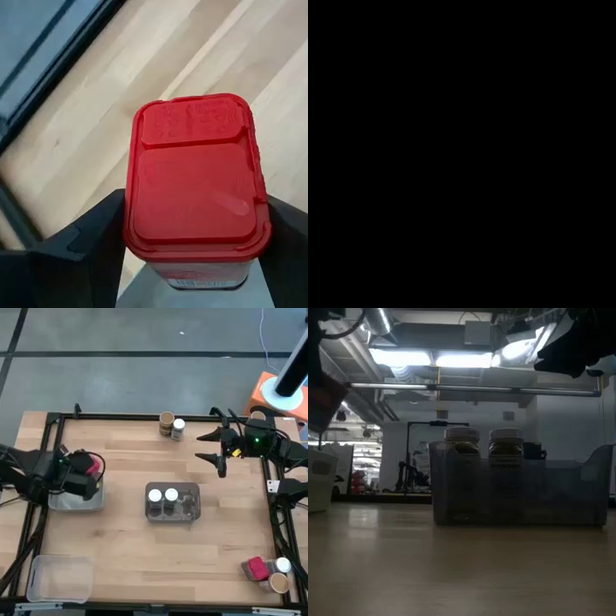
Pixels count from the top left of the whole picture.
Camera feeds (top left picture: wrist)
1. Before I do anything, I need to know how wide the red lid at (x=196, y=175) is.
Approx. 4.7 cm.
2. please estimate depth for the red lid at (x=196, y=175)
Approx. 9.7 cm.
